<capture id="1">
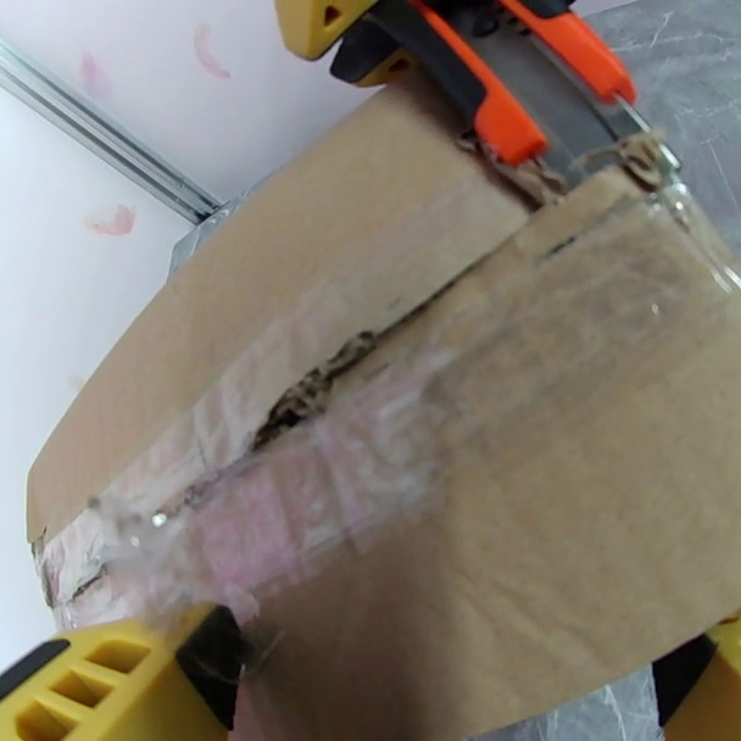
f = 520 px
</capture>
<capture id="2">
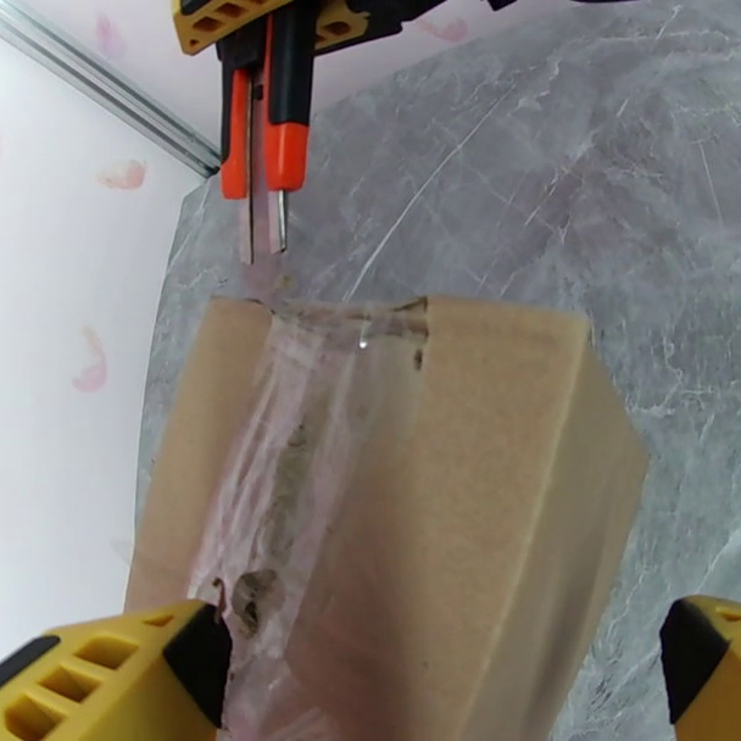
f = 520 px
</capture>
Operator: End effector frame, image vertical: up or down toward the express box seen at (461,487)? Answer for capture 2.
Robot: Up.
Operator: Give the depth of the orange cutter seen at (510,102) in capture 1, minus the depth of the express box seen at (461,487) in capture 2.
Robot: -0.023 m.
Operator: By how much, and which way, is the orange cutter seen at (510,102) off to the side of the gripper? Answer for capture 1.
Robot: Right: 0.008 m.
